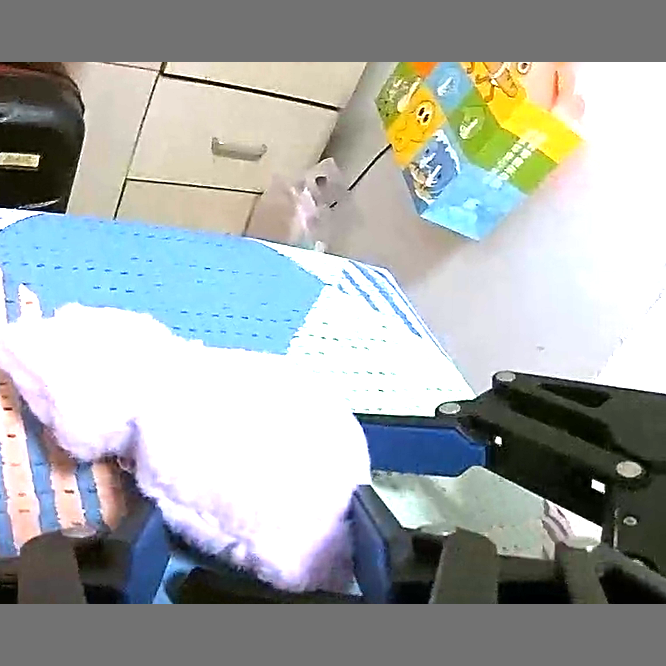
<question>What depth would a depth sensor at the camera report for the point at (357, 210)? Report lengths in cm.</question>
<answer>107.5 centimetres.</answer>
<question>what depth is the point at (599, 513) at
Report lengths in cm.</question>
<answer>16.6 centimetres.</answer>
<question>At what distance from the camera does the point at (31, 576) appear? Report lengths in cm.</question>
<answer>8.0 centimetres.</answer>
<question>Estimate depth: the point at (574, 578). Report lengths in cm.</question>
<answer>8.7 centimetres.</answer>
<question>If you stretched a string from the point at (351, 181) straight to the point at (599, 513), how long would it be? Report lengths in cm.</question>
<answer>97.8 centimetres.</answer>
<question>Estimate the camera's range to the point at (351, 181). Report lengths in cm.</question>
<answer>109.4 centimetres.</answer>
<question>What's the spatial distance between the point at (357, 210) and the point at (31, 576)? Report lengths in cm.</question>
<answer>102.6 centimetres.</answer>
